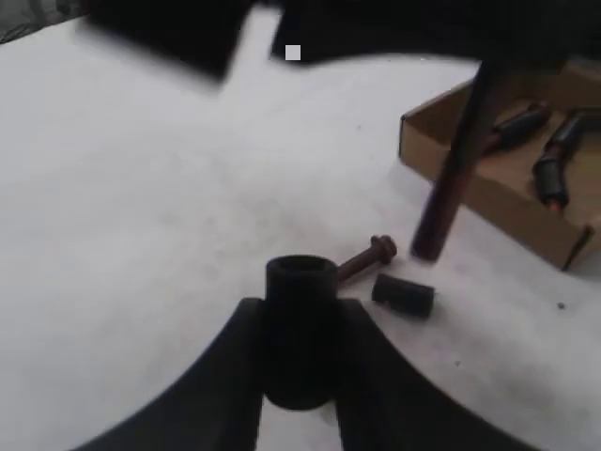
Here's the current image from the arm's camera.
depth at the point at x=23, y=139 (m) = 0.459
the sleeve at x=300, y=276 observed depth (m) = 0.107
camera-to-cardboard box at x=507, y=209 distance (m) = 0.300
